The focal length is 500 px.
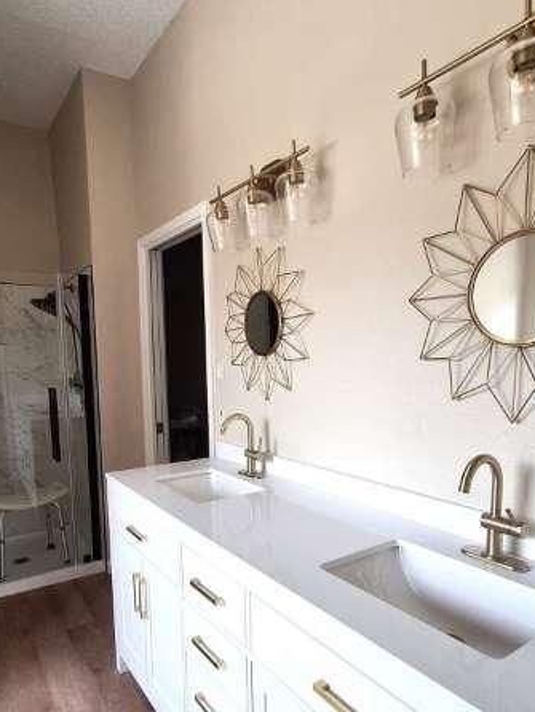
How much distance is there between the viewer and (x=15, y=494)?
10.2ft

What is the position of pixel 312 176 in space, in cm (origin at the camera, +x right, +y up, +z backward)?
(14, 57, -171)

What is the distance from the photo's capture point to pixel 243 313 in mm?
2137

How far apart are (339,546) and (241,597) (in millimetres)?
267

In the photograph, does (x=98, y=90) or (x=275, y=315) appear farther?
(x=98, y=90)

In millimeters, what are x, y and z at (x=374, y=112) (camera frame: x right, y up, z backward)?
(299, 677, -1521)

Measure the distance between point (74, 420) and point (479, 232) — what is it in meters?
2.68

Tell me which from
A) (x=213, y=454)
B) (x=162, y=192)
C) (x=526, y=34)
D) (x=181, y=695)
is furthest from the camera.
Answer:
(x=162, y=192)

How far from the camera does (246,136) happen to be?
6.80 feet

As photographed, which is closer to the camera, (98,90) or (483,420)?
(483,420)

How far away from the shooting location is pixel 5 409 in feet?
10.6

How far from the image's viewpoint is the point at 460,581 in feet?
3.66

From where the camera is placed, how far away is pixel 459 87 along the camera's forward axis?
4.22 ft

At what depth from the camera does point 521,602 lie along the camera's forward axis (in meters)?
0.99

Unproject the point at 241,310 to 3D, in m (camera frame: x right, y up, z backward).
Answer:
(-0.11, 0.18, -2.15)

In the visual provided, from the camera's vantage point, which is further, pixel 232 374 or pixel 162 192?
pixel 162 192

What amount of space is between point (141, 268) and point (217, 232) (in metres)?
1.05

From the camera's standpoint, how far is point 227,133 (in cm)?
219

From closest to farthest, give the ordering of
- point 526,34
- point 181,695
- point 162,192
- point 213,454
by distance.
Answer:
point 526,34 → point 181,695 → point 213,454 → point 162,192

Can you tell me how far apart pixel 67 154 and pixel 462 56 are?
9.02ft

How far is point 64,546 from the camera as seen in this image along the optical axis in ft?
10.1

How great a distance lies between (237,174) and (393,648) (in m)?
1.84

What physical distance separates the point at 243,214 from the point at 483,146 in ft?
3.48
